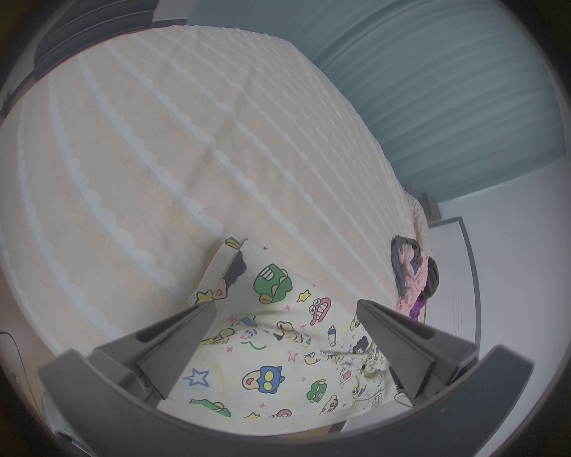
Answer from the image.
Of the spot at pixel 380,136 and the spot at pixel 216,97, is the latter farther from the camera? (yes/no)
no

Do you think the spot at pixel 418,229 or the spot at pixel 194,121 is closer to the camera?
spot at pixel 194,121

I wonder if the spot at pixel 376,279 is further away from the camera than the spot at pixel 260,97. (yes/no)
yes

The spot at pixel 397,129 is how far from the camera? In meters, please. Digits only.
0.967

Give an estimate of the distance between the spot at pixel 216,97 and the spot at pixel 376,279. In meters, please. Digits only.
0.561

